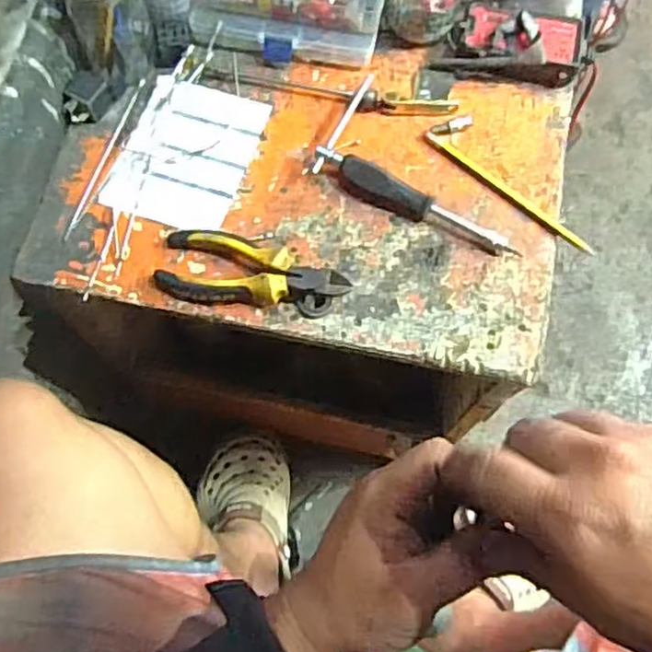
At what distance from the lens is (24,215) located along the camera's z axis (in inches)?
23.10

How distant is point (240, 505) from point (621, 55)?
1.019m

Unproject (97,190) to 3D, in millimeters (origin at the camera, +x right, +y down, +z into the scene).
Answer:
(-200, -119, 604)

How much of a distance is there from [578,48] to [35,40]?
47.4 centimetres

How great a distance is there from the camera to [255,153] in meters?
0.617

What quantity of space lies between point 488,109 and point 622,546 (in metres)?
0.465

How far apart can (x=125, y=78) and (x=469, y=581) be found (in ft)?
1.695

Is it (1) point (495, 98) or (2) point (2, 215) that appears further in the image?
(1) point (495, 98)

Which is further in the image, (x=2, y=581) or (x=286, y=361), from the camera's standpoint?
(x=286, y=361)

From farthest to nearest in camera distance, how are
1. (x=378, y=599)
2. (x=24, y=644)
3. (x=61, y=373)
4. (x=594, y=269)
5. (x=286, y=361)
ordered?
(x=594, y=269) → (x=286, y=361) → (x=61, y=373) → (x=24, y=644) → (x=378, y=599)

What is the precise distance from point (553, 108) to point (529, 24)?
0.076 m

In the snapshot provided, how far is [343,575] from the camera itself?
0.368 meters

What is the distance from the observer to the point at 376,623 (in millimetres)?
360

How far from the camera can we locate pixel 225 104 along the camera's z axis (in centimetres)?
63.0

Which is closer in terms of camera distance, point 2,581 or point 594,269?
point 2,581

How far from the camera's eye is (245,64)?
25.41 inches

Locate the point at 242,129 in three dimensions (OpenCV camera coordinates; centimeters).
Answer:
(-7.5, -17.6, 62.3)

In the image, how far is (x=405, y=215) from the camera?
0.600m

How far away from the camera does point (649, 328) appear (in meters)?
1.078

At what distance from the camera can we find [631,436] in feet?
0.957

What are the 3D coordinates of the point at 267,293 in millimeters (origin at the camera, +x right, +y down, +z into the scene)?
(-46, -26, 545)

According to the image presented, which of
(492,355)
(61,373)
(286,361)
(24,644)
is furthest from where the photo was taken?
(286,361)

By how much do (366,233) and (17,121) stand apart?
0.986ft
